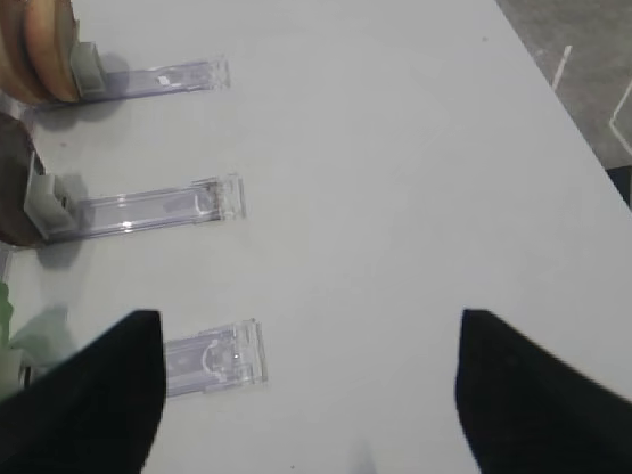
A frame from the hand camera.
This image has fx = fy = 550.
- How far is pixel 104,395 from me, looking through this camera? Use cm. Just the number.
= 9.0
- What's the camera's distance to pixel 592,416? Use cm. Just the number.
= 7.7
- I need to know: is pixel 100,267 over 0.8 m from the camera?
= no
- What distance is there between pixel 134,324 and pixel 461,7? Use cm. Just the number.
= 53.3
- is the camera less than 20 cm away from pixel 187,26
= no
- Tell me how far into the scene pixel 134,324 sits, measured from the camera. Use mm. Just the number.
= 108
